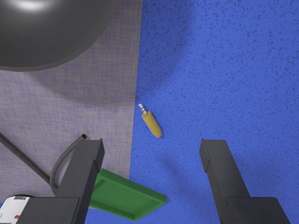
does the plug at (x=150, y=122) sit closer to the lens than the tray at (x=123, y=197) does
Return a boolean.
True
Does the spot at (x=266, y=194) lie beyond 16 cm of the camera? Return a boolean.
True
